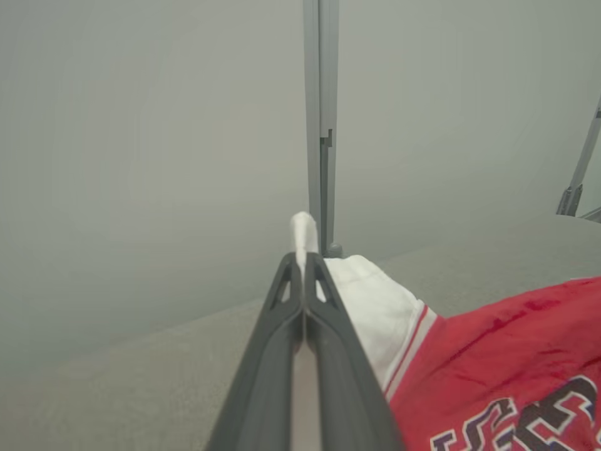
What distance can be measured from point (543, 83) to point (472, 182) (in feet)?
1.07

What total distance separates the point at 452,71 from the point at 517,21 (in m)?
0.21

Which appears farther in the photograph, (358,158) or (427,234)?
(427,234)

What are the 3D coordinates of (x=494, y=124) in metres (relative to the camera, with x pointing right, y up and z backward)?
(0.519, 0.269, -0.793)

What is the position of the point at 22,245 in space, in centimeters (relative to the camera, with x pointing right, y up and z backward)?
(-43.2, -3.1, -47.2)

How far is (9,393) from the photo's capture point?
270 millimetres

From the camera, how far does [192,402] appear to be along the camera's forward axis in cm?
24.3

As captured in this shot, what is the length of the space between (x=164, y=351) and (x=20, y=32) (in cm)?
44.4

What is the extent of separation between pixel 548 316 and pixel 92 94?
0.61 meters

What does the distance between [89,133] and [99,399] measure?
1.243 ft

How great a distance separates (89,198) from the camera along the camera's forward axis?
1.605 ft

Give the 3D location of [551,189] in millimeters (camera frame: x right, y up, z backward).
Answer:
(873, 127, -1012)

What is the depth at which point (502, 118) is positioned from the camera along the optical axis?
796 millimetres

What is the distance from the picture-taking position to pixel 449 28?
637 mm

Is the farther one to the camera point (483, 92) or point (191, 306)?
point (483, 92)

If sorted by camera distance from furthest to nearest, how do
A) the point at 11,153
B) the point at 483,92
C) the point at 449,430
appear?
1. the point at 483,92
2. the point at 11,153
3. the point at 449,430

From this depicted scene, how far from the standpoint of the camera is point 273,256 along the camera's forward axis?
0.67 metres

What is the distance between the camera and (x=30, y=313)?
0.51 meters

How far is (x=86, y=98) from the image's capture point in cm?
44.3

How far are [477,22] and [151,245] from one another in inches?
32.37

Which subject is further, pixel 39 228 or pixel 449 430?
pixel 39 228

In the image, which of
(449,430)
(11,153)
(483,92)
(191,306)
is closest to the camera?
(449,430)

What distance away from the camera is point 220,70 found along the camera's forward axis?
0.50 m
